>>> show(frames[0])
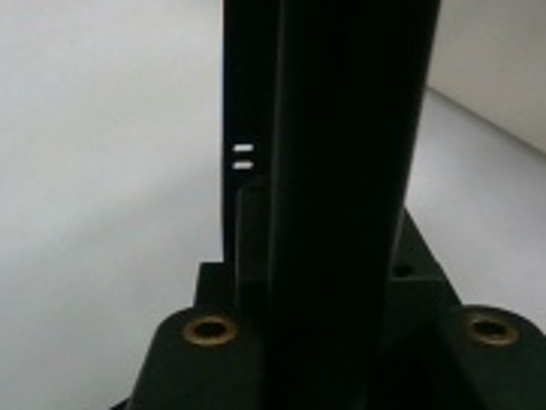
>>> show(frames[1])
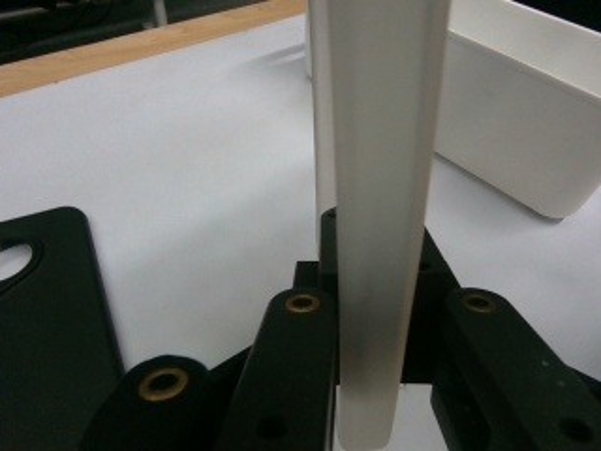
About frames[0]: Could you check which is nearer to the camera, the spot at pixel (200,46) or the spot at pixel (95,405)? the spot at pixel (95,405)
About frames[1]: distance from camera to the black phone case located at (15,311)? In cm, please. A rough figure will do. 20 cm
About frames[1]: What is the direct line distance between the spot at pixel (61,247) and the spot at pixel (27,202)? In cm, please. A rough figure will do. 6 cm
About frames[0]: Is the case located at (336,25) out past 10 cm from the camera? no
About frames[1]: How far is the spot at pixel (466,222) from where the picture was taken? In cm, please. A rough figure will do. 28 cm
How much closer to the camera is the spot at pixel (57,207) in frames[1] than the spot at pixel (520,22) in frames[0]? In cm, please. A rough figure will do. 5 cm
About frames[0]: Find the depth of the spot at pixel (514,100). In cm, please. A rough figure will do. 34 cm
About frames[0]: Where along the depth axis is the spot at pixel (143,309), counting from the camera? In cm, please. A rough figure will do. 25 cm
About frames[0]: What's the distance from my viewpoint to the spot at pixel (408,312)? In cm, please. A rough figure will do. 8 cm
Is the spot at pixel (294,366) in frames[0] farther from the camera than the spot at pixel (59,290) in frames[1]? no
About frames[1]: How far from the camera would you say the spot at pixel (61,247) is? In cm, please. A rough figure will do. 23 cm
